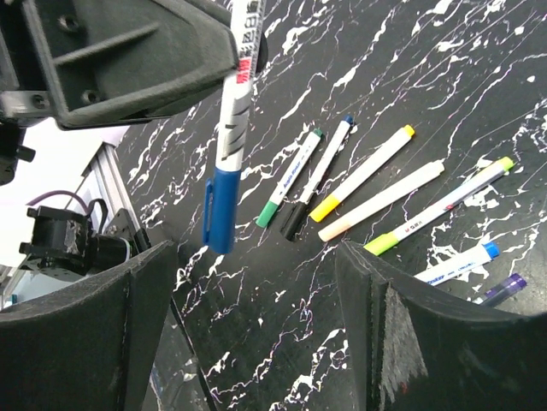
Prompt: The spot at pixel (17, 255) is further than the spot at pixel (371, 390) by how much?
Response: Approximately 28.9 cm.

Prompt: I want to know how far the spot at pixel (503, 190) is from the spot at pixel (17, 255).
Response: Approximately 49.6 cm.

Prompt: How far back from the lens is the spot at pixel (519, 165)?
Response: Approximately 24.6 cm.

Prompt: For the log: distance between the spot at pixel (519, 165) and the spot at pixel (472, 248)?
Response: Approximately 7.1 cm.

Prompt: how much farther is the spot at pixel (55, 211) compared to the spot at pixel (450, 207)
Response: Approximately 16.5 cm.

Prompt: Compute the depth of the spot at pixel (503, 190) in camera coordinates.
Response: Approximately 24.7 cm.

Prompt: i need the depth for the spot at pixel (472, 248)
Response: Approximately 24.3 cm.

Prompt: Measure the straight-line distance from the spot at pixel (450, 207) to the spot at pixel (55, 211).
Response: Approximately 44.8 cm.

